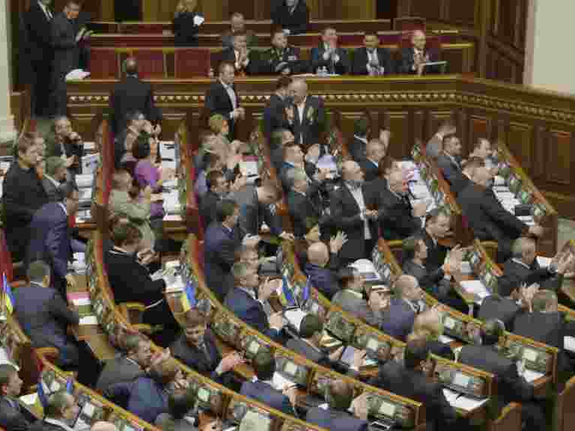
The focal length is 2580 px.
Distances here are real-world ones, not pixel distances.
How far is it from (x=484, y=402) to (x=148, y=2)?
19.5 metres

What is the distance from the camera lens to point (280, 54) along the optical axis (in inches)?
1038

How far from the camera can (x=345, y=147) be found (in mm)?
23173

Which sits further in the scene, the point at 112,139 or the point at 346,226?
the point at 112,139

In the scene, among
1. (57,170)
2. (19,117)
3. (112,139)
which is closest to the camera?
(57,170)

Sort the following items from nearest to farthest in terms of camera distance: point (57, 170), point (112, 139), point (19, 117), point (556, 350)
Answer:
point (556, 350), point (57, 170), point (112, 139), point (19, 117)

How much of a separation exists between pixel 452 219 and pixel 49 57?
7.46m

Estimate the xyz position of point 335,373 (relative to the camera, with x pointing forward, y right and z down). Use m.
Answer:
(13.88, 0.26, 0.85)

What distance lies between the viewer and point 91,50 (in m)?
26.9

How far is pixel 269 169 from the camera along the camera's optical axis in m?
21.5

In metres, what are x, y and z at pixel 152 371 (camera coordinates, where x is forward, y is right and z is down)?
(13.41, -0.70, 0.81)

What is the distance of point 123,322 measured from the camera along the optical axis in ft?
49.3

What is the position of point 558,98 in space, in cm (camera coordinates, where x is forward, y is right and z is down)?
(2426, 254, -110)

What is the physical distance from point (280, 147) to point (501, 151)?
1.97m

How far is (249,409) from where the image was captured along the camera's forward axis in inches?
516

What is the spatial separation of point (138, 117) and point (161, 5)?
469 inches

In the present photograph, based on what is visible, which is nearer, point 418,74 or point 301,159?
point 301,159

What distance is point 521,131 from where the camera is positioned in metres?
25.1

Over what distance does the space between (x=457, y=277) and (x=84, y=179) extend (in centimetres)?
461

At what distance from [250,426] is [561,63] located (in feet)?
43.1

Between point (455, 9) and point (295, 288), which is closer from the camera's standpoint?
point (295, 288)

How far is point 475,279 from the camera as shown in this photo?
1847 cm

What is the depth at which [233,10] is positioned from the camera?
3387 centimetres
